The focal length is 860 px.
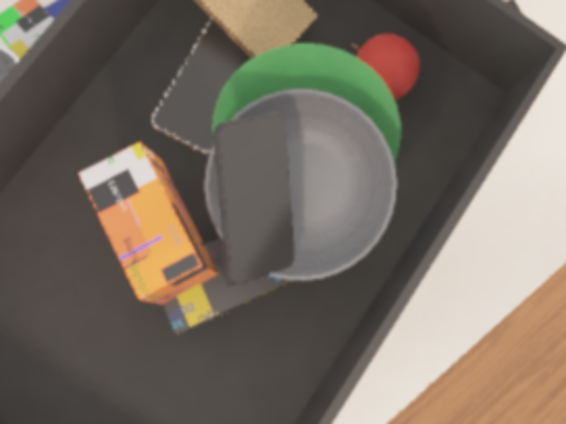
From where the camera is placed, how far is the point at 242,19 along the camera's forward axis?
2.968ft

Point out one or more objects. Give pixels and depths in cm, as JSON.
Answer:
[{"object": "phone", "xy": [254, 196], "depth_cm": 78.6}]

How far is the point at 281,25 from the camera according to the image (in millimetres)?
920

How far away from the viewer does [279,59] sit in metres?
0.804

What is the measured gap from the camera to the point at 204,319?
2.807 ft

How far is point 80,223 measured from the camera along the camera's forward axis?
93.4cm

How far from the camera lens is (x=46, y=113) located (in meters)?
0.898

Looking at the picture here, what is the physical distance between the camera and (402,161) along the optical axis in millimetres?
958

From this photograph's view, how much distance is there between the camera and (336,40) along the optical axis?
973 mm

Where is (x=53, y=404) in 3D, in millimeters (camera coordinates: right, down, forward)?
(-221, 187, 909)
